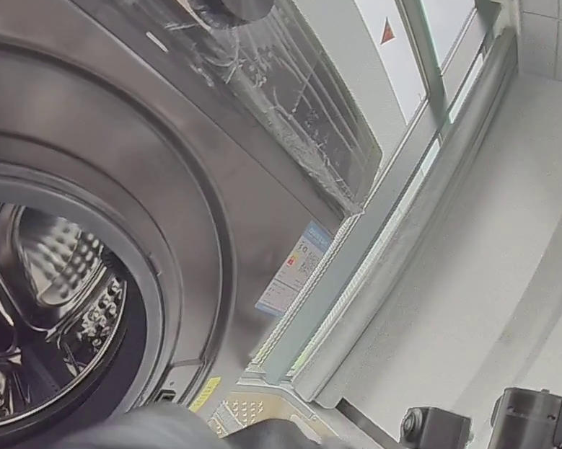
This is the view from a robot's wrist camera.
**Question:** Measure the surface at (376, 321) to the surface at (454, 264), straight line. (Unit: m) Round it.
**Answer:** ~0.6 m

**Question:** In the actual world, the surface at (263, 262) is how far from the surface at (464, 319)? (Unit: m) Round it.
**Answer:** ~2.2 m

**Question:** Depth estimate for the surface at (372, 42), please. (Unit: m) Round it.
**Answer:** ~1.6 m

**Question:** What's the depth to the surface at (464, 319)? (Unit: m) Round it.
**Answer:** ~2.2 m

**Question:** What is the range offset of the surface at (387, 212) behind the surface at (263, 262)? (Unit: m) Round it.
**Answer:** ~1.7 m

**Question:** Tell me how far into the scene the surface at (454, 264) sits, measured from the camera. (Unit: m) Round it.
**Answer:** ~2.3 m

